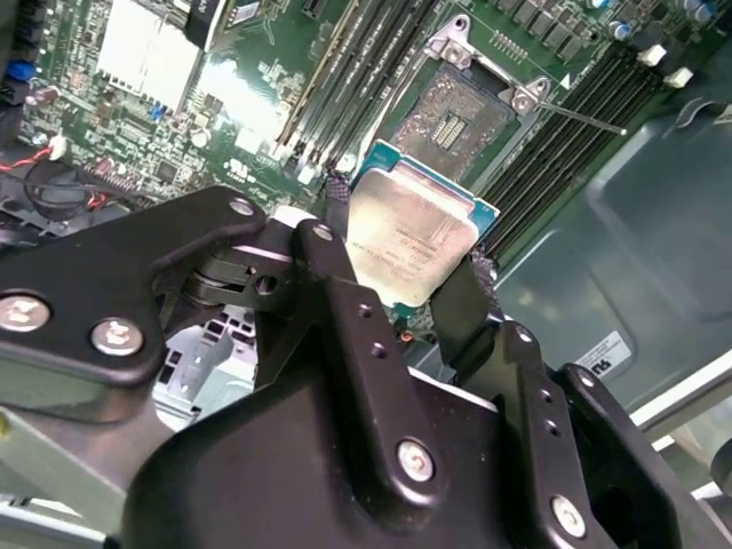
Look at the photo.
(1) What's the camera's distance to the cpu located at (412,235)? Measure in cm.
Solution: It's roughly 14.4 cm from the lens.
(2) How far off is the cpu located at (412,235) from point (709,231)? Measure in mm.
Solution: Around 141 mm, point to point.
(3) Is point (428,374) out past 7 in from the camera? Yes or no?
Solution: yes
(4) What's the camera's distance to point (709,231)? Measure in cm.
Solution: Approximately 19.2 cm.
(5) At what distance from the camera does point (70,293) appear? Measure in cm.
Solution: About 6.3 cm.
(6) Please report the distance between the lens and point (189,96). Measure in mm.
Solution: Looks like 254 mm.
